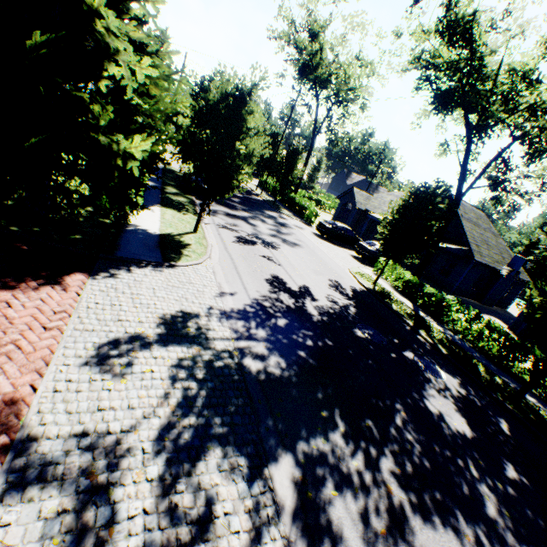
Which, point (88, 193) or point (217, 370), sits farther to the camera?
point (88, 193)

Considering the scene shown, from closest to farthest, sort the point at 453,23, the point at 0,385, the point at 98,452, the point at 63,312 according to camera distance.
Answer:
1. the point at 98,452
2. the point at 0,385
3. the point at 63,312
4. the point at 453,23

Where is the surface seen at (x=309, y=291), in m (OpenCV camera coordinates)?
(1.53, 0.74, 11.55)

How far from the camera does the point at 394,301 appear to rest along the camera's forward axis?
14.8 m

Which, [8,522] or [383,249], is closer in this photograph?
[8,522]

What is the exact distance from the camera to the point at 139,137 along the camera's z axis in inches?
243

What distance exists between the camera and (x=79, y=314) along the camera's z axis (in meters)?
5.51

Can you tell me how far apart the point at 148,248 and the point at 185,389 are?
5751 millimetres

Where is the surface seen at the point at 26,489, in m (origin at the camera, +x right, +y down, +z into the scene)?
(-2.70, 2.36, 2.99)

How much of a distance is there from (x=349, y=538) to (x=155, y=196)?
15.6 m

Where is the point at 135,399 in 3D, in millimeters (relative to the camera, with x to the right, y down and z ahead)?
(-2182, 1993, 4324)

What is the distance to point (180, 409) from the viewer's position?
4.44 metres

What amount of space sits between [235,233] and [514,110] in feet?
48.0

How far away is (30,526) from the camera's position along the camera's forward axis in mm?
2762

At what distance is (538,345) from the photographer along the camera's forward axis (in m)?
9.77

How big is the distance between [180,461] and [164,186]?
17152mm

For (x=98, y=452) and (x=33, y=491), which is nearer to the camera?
(x=33, y=491)

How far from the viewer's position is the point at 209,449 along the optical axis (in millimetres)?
4043

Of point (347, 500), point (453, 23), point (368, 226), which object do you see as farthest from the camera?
point (368, 226)

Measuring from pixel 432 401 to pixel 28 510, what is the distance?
8.64 m

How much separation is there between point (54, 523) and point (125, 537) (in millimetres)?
729

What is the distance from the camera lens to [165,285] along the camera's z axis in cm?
756

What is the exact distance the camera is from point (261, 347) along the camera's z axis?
22.4ft
